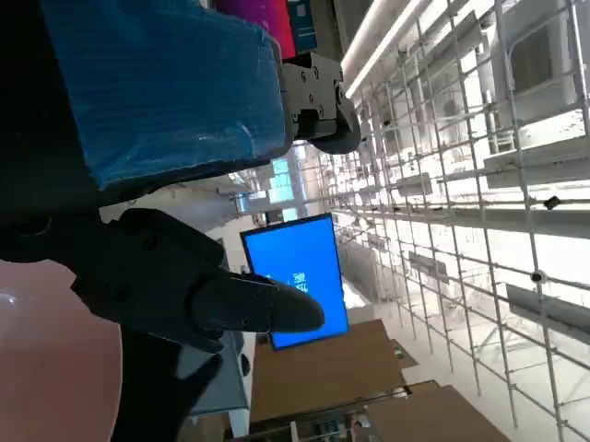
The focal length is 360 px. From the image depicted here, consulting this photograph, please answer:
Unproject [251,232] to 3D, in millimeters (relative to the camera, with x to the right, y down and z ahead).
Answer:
(-156, 33, 1326)

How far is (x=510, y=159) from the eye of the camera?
9.586ft

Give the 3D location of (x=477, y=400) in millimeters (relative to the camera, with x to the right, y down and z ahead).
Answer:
(1807, 1737, 3514)

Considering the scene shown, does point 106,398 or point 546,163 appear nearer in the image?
point 106,398

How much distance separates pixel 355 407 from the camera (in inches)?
137.82

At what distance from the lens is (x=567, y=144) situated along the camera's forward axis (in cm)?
238.4

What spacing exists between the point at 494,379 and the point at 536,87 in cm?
271.1

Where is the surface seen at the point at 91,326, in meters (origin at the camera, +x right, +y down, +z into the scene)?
(-0.185, 0.094, 0.328)

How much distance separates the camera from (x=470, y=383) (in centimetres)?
374.2

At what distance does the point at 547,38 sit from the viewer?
2.414 meters

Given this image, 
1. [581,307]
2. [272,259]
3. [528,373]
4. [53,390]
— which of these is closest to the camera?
[53,390]

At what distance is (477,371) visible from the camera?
3700mm

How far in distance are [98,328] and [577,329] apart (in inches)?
131.27

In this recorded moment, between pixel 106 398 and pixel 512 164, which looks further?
pixel 512 164

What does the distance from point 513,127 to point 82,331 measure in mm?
3185

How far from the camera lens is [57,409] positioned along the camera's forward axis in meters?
0.299

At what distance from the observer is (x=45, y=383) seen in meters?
0.307

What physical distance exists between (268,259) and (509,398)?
10.451ft

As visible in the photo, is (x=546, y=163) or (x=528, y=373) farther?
(x=528, y=373)

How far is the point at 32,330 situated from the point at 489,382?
419.2cm

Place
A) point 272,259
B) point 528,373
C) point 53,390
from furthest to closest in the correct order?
point 528,373
point 272,259
point 53,390

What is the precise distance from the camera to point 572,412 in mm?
2801

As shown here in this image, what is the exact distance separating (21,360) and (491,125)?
3.526 m
